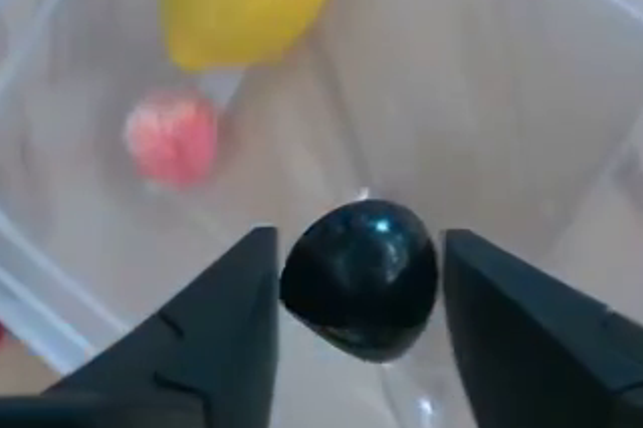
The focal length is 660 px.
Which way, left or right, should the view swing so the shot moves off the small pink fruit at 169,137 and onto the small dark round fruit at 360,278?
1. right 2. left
1.
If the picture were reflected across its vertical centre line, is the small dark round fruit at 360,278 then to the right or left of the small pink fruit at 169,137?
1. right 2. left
2.
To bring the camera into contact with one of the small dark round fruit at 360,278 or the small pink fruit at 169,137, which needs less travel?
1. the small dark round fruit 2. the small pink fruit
1.
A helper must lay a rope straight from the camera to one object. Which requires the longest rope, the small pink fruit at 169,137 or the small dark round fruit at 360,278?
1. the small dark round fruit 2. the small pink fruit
2.
